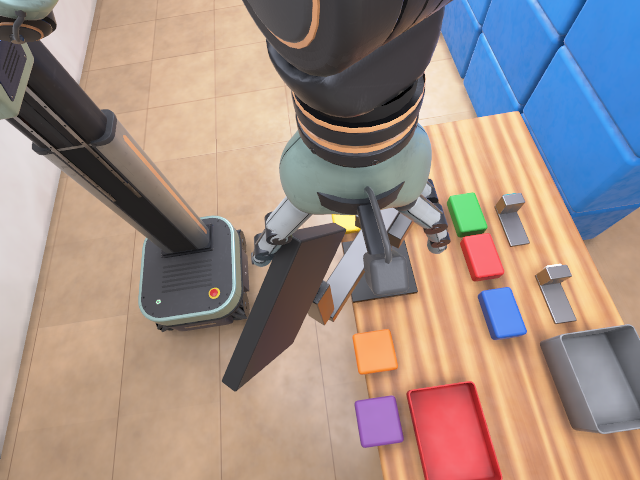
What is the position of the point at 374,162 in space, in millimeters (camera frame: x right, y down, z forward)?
(25, -36, 164)

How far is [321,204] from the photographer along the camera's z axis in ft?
0.672

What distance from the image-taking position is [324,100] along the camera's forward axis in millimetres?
128

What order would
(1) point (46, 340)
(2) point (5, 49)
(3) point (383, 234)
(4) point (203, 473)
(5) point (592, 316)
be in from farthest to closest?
(1) point (46, 340)
(4) point (203, 473)
(5) point (592, 316)
(2) point (5, 49)
(3) point (383, 234)

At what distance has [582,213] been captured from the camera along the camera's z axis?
1399mm

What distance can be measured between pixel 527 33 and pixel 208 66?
1.896m

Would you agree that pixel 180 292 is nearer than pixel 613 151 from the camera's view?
No

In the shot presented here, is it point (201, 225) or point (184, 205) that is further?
point (201, 225)

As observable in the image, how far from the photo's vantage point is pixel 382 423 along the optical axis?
0.740 metres

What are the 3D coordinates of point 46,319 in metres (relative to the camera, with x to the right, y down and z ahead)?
(-1.348, 0.392, 1.752)

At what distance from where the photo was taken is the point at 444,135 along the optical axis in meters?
1.058

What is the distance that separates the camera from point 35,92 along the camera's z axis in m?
0.759

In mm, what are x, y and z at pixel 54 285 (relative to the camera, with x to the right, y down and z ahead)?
(-1363, 234, 1826)

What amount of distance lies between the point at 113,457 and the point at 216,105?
1.932 meters

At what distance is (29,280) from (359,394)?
171.7cm

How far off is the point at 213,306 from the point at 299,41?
1.448 m

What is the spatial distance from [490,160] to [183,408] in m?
1.526

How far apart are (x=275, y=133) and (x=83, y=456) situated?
71.53 inches

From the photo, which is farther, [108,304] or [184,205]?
[108,304]

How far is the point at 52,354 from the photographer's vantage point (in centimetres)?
167.7

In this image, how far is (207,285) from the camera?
1.488m

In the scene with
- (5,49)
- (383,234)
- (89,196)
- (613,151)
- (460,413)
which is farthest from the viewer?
(89,196)

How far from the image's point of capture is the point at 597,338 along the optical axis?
79.1 cm
